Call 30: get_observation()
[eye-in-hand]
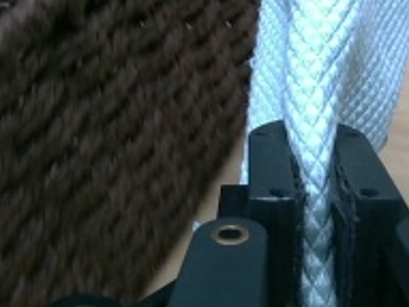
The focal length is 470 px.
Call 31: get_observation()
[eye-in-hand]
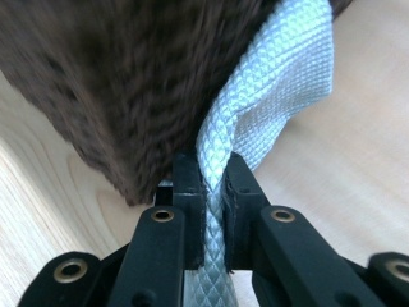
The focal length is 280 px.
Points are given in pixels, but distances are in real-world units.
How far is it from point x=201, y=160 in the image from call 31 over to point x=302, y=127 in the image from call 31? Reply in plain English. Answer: That's roughly 10.0 cm.
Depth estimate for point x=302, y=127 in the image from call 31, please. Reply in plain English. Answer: Its depth is about 17.1 cm.
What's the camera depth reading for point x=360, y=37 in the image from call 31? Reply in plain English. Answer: It's roughly 20.7 cm from the lens.
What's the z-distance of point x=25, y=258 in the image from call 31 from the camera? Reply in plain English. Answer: 12.9 cm from the camera.
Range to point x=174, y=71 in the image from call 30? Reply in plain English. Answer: It's 17.3 cm away.
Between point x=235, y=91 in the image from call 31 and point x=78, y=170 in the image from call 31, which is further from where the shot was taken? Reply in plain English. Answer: Probably point x=78, y=170 in the image from call 31.
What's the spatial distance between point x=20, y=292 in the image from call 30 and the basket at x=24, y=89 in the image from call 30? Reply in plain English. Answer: ~5.8 cm
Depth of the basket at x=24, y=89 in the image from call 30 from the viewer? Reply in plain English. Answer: Around 12.1 cm.
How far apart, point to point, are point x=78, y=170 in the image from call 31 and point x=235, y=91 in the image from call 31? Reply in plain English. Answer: Looks like 10.3 cm.
